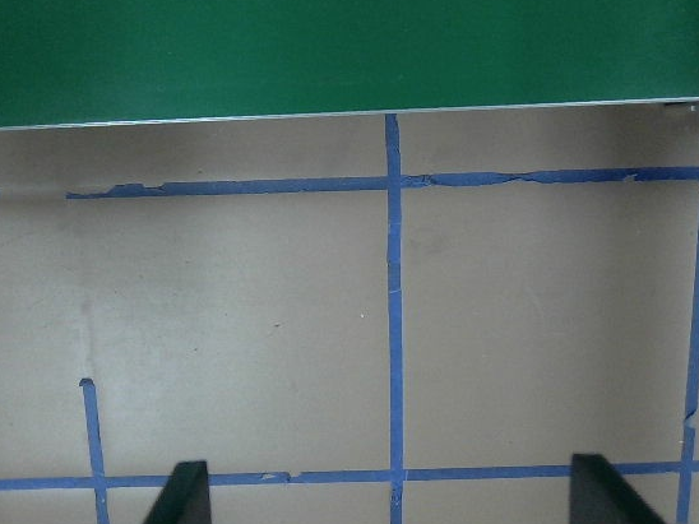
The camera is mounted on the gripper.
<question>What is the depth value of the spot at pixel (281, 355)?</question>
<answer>0.468 metres.</answer>
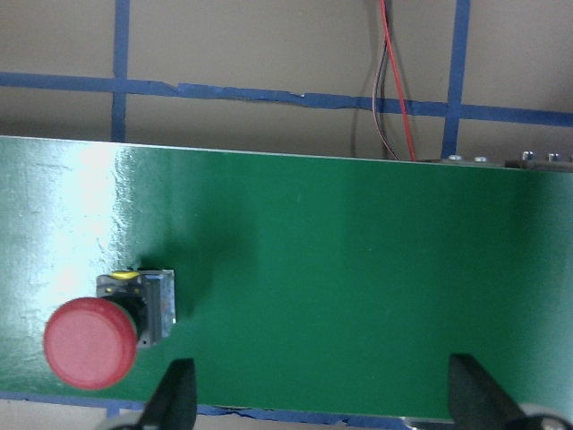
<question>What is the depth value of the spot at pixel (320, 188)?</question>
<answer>0.228 metres.</answer>
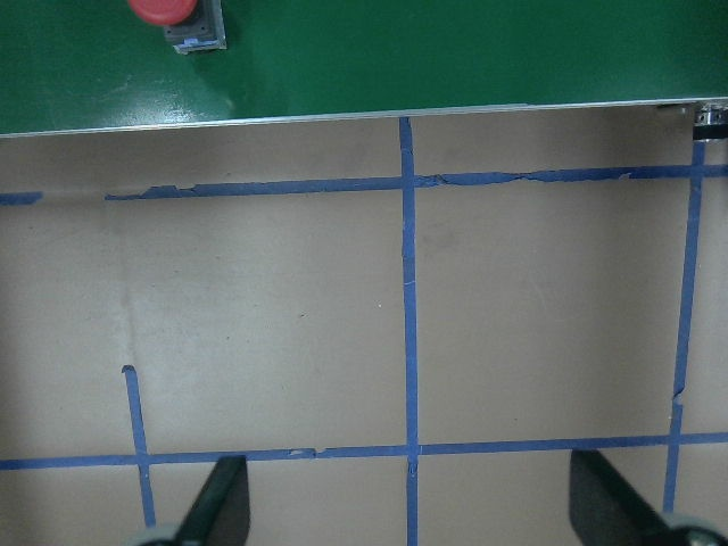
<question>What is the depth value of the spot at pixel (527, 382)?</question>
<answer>0.464 metres.</answer>
